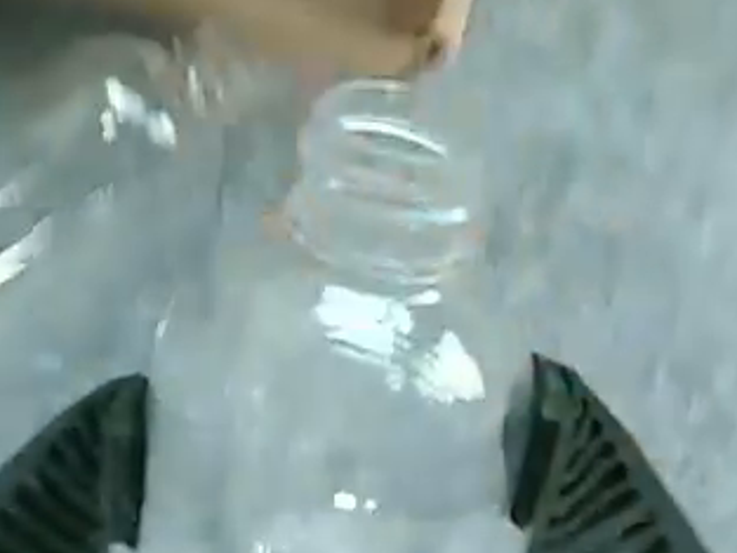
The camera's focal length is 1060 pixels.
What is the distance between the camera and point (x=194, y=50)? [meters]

0.231 meters

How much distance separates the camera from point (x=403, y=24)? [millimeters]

219 millimeters

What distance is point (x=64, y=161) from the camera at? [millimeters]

224 millimeters

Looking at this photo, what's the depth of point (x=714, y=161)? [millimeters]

254 millimeters

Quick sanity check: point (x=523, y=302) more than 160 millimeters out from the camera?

Yep

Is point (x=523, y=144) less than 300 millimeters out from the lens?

Yep

